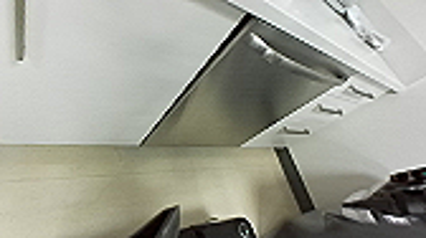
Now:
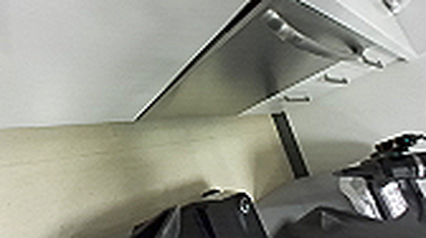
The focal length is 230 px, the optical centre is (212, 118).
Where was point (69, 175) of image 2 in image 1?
[73, 195]
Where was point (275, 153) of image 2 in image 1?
[279, 188]
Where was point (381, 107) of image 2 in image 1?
[380, 138]
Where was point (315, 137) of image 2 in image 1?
[319, 171]
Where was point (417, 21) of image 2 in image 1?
[401, 58]
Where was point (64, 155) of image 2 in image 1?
[70, 175]
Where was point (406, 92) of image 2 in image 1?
[402, 122]
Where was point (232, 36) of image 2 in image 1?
[223, 58]
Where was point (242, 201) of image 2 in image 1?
[239, 226]
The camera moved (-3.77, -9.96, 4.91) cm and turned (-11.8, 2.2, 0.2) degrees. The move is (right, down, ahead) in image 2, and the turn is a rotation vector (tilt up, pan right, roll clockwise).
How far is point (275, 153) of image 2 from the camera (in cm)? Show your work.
Match in image 1: (279, 188)
Lens distortion: small
Without the rotation = (279, 188) rotated by (11.8, -2.2, -0.2) degrees = (267, 138)
Parallax in y = 138 − 153 = -15 px
Pixels from centre = 138 − 118 = 20 px
Depth = (focal length × move down − pixels from centre × move ahead) / parallax = (230 × (-9.96) − 20 × 4.91) / (-15) = (-2290.8 − 98.2) / (-15) = -2389 / (-15) = 159.3 cm
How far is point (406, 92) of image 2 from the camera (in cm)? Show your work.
Match in image 1: (402, 122)
Lens distortion: small
Without the rotation = (402, 122) rotated by (11.8, -2.2, -0.2) degrees = (391, 74)
Parallax in y = 74 − 92 = -18 px
Pixels from centre = 74 − 118 = -44 px
Depth = (focal length × move down − pixels from centre × move ahead) / parallax = (230 × (-9.96) − (-44) × 4.91) / (-18) = (-2290.8 − (-216.04)) / (-18) = -2074.76 / (-18) = 115.3 cm
